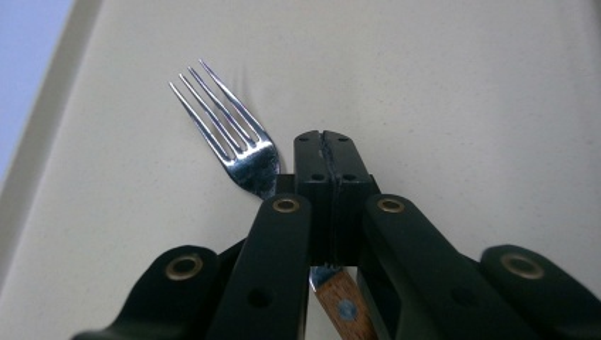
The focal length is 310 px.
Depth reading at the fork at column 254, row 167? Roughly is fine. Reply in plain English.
Depth: 0.13 m.
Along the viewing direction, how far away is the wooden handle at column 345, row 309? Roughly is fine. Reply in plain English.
I'd estimate 0.09 m.
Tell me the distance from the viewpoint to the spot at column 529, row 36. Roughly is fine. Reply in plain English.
It's 0.12 m away.
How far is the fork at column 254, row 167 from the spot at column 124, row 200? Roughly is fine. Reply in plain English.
Around 0.07 m.
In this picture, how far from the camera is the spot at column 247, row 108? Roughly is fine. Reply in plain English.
Its depth is about 0.14 m.
